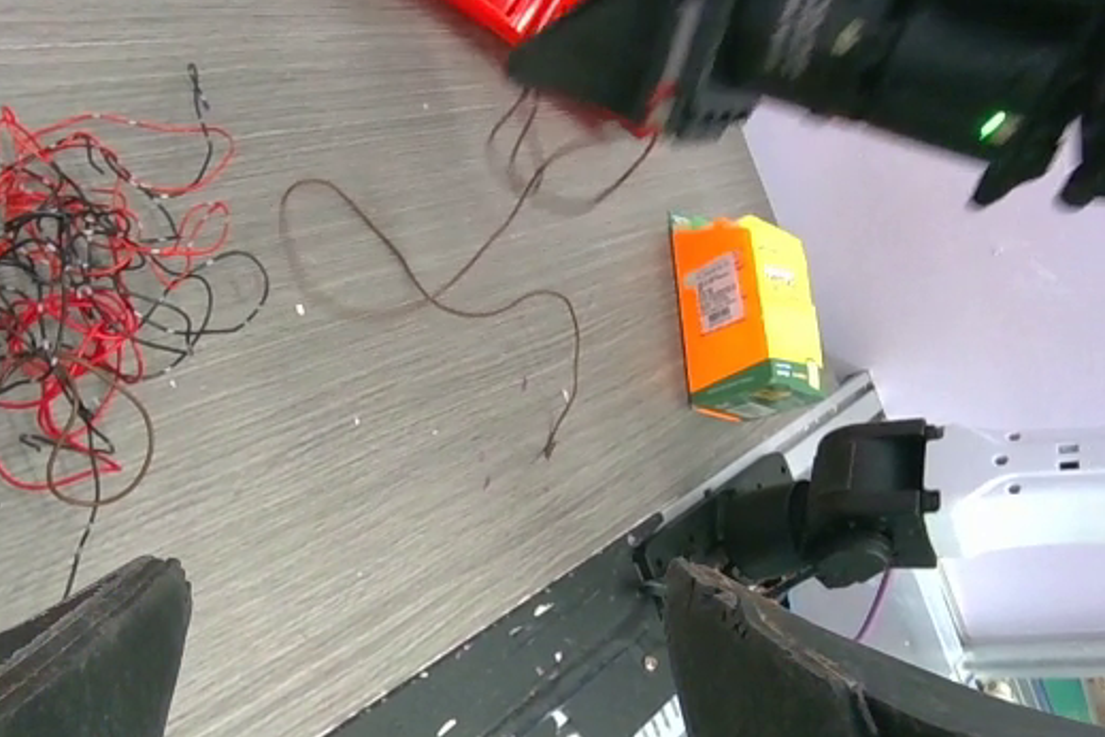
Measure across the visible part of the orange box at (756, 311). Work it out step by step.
Actual size ≈ 9.4 cm
Endpoints: (680, 320), (813, 305)
Apparent size = sqrt((813 - 680)^2 + (320 - 305)^2) = 134 px
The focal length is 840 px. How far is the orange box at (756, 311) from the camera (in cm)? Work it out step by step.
Distance = focal length * actual size / apparent size = 840 * 9.4 / 134 = 58.9 cm
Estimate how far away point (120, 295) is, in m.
0.353
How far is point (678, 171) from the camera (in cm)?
65.6
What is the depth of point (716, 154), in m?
0.699
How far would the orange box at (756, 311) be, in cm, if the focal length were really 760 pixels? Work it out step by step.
Distance = focal length * actual size / apparent size = 760 * 9.4 / 134 = 53.3 cm
